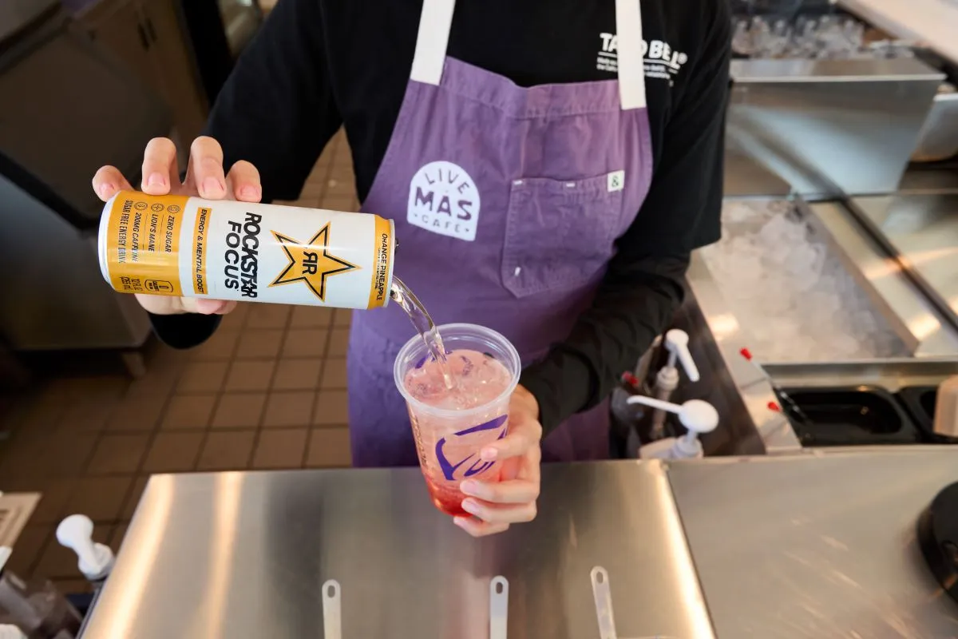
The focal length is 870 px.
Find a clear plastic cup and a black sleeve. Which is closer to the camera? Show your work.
Clear plastic cup: at (458, 427), depth ≈ 52.4 cm
Black sleeve: at (647, 250), depth ≈ 72.7 cm
Comparison: 52.4 < 72.7
Closer: clear plastic cup
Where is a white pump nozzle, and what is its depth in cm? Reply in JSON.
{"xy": [685, 412], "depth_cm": 72.1}
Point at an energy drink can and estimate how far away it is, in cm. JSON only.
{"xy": [245, 251], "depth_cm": 49.1}
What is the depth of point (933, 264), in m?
0.889
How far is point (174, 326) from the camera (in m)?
0.613
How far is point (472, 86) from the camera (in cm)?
63.8
